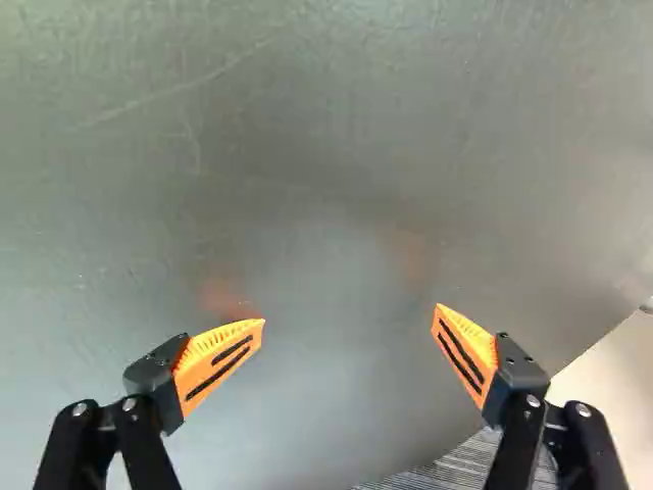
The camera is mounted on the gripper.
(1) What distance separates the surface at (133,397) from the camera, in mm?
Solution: It's 95 millimetres away.
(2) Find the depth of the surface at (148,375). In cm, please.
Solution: It's roughly 9.6 centimetres from the lens.
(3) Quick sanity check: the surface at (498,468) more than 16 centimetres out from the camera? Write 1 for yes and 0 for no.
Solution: 0
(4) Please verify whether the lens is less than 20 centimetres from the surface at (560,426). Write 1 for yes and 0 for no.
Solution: 1
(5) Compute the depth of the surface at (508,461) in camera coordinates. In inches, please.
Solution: Somewhere near 3.0 inches.
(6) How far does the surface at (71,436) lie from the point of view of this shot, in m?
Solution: 0.083 metres, roughly.
